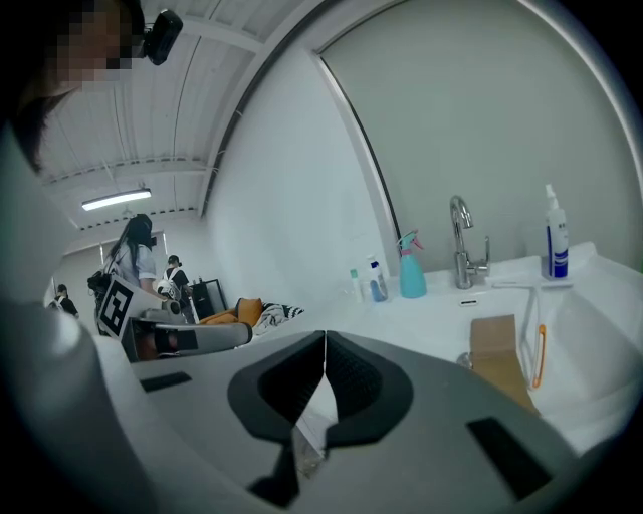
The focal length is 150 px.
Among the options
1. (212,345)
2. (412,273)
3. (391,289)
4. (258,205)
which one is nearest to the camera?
(212,345)

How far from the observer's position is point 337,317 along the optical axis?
1.709ft

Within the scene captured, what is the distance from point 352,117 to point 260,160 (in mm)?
797

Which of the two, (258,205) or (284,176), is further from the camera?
(258,205)

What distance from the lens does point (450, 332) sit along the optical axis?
0.272 meters

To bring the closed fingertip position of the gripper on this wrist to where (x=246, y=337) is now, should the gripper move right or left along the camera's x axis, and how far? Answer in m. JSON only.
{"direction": "left", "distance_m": 0.079}

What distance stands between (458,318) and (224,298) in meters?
4.260

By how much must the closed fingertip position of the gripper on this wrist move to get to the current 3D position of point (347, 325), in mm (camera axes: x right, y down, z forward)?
(84, 168, 343)

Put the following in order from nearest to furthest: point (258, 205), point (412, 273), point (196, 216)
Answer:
point (412, 273), point (258, 205), point (196, 216)

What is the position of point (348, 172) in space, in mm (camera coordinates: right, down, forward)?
(111, -366, 609)

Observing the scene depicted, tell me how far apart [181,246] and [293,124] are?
4158 mm

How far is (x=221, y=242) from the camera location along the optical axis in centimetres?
245.8

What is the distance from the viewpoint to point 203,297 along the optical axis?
2949mm

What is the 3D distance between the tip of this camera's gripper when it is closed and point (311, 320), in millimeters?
487

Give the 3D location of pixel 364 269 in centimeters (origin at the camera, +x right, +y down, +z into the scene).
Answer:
(18.3, 6.1, 65.5)

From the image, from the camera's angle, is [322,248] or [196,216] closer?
[322,248]

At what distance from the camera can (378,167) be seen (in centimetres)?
67.7

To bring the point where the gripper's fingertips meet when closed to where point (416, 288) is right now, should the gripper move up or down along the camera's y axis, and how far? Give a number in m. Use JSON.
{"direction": "down", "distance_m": 0.047}

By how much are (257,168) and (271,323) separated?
1257mm

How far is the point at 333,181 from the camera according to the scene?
67.1 cm

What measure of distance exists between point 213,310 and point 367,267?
12.713 feet

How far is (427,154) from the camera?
51.4cm

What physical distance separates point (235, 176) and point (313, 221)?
1419 mm

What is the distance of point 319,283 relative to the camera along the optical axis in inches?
34.38

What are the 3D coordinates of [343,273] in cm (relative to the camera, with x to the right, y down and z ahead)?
(10.1, 8.8, 74.2)

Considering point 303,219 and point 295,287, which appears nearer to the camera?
point 303,219

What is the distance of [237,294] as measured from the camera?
91.83 inches
